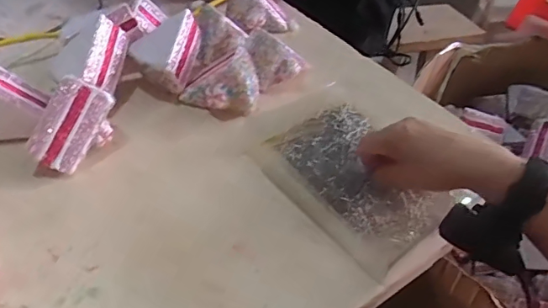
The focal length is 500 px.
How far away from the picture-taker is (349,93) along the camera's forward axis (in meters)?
0.647

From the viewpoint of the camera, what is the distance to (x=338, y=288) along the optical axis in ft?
1.432

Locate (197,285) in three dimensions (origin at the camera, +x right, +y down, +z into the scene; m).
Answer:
(-0.064, 0.111, 0.419)

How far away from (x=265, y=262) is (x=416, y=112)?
0.334m

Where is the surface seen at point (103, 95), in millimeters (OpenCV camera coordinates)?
(-168, -58, 492)

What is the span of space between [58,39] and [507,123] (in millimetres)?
907

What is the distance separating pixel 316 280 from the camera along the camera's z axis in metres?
0.435

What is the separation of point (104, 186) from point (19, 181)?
0.080 m

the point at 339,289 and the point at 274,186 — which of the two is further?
the point at 274,186

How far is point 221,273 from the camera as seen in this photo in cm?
43.1

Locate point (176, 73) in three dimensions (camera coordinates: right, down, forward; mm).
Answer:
(-114, -94, 581)

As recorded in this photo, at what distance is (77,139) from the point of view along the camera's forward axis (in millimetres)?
482

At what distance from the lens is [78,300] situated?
0.399m

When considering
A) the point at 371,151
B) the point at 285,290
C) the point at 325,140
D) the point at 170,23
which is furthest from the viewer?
the point at 170,23

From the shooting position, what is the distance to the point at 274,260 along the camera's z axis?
0.444 metres

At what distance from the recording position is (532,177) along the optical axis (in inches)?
17.35

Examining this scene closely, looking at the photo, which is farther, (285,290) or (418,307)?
(418,307)

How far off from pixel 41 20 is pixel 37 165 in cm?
30.5

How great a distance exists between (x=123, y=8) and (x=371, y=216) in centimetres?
37.5

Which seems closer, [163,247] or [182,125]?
[163,247]

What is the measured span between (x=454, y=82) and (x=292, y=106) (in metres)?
0.653

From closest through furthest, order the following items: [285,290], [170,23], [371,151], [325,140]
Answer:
[285,290]
[371,151]
[325,140]
[170,23]

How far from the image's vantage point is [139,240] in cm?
44.1
